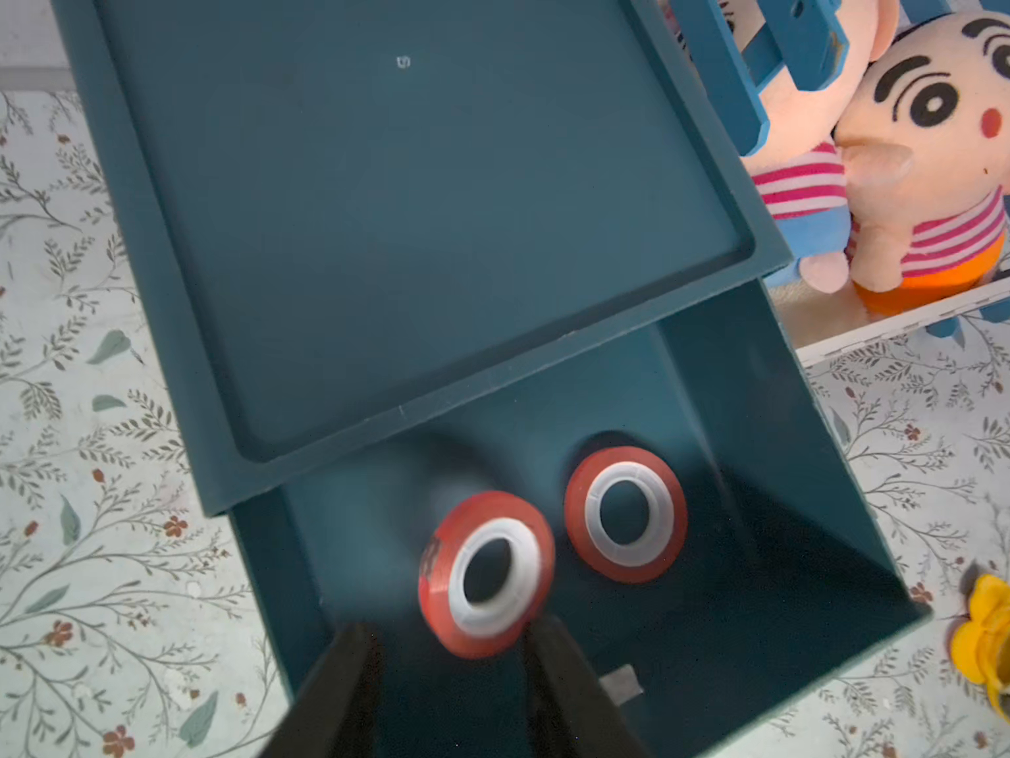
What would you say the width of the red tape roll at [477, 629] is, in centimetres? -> About 4.8 centimetres, judging by the image.
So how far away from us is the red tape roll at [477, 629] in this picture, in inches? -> Roughly 6.2 inches from the viewpoint.
